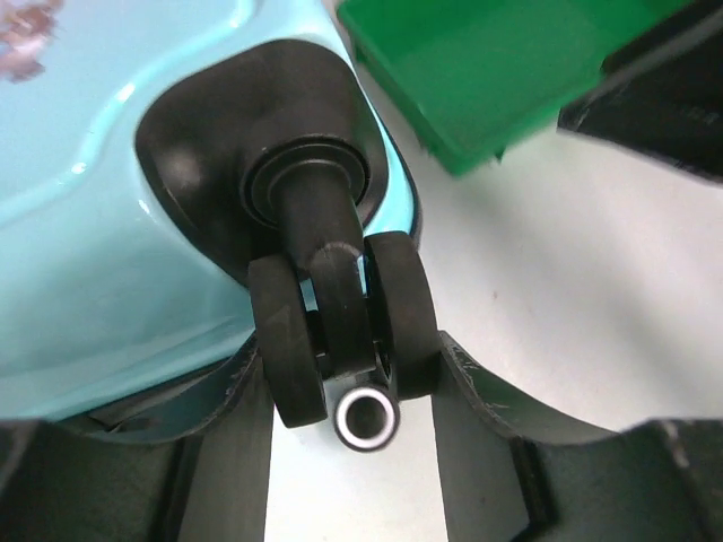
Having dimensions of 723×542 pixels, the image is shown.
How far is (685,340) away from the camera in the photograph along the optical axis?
414mm

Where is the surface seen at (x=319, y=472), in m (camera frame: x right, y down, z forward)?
(-0.041, 0.174, 0.386)

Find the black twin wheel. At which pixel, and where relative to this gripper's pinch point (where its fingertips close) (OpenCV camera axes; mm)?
(406, 311), offset (13, -8, -32)

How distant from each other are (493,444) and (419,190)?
41.9cm

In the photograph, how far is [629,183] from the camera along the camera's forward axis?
0.466 meters

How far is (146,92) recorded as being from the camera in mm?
130

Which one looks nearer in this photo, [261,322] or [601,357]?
[261,322]

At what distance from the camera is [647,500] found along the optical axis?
0.037 meters

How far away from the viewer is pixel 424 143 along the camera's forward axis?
480mm

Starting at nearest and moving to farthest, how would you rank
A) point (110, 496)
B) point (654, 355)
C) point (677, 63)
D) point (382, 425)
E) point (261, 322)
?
point (110, 496) → point (261, 322) → point (677, 63) → point (382, 425) → point (654, 355)

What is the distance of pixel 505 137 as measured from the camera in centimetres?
43.6

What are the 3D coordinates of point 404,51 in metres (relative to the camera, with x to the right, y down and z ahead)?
(0.047, -0.264, 0.519)

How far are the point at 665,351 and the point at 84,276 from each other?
1.533 feet

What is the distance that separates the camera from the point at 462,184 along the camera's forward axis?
0.471 metres

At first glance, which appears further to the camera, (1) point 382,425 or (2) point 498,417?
(1) point 382,425

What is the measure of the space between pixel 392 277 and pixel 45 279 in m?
0.103

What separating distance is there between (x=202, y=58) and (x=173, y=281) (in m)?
0.069

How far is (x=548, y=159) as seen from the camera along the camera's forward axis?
0.477 metres
